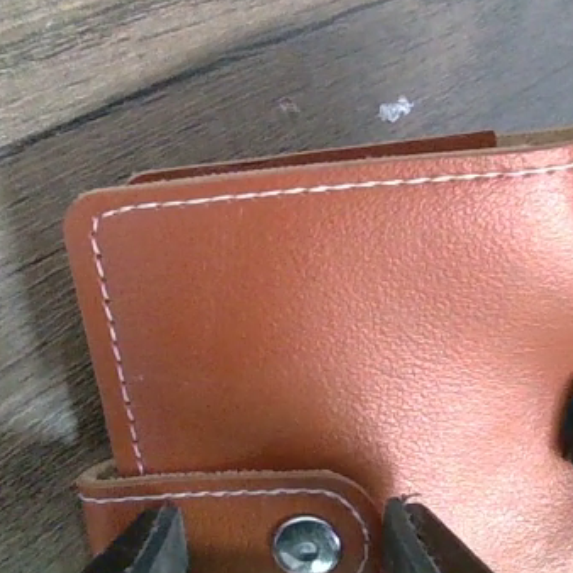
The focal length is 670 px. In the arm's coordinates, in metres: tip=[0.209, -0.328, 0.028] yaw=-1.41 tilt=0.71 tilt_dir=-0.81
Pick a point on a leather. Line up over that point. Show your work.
Leather: pixel (233, 509)
Spot straight below the gripper: (284, 544)
Error right in the image ≈ -0.010 m
Error up in the image ≈ 0.008 m
Image right, in the arm's axes = (cos(yaw), sin(yaw)) = (cos(-1.41), sin(-1.41)) = (0.160, -0.987)
Image up, in the arm's axes = (-sin(yaw), cos(yaw)) = (0.987, 0.160)
Move = error right × image right + error up × image up = -0.010 × (0.160, -0.987) + 0.008 × (0.987, 0.160) = (0.006, 0.011) m
Goal = tip + move = (0.209, -0.328) + (0.006, 0.011) = (0.215, -0.317) m
Length of the move = √(0.006² + 0.011²) = 0.013 m
Lined up before moving (within 0.02 m)? 0.013 < 0.02, so yes
